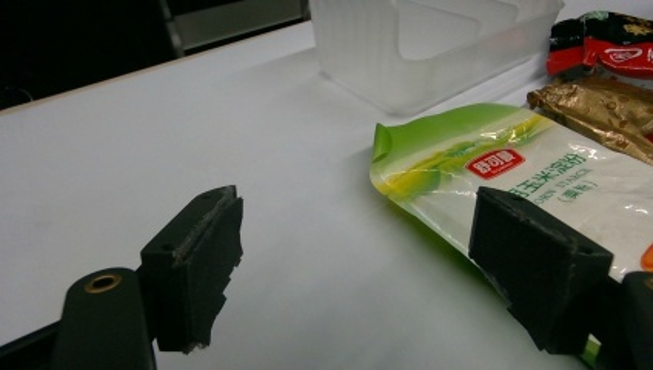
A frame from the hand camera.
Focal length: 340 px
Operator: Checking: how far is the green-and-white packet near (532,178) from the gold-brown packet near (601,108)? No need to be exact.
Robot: 11 centimetres
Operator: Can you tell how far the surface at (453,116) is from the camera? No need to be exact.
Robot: 24 centimetres
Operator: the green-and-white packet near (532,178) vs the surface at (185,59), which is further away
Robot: The surface at (185,59)
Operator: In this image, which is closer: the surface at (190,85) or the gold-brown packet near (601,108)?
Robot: The gold-brown packet near (601,108)
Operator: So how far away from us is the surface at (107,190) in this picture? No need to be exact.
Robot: 23 centimetres
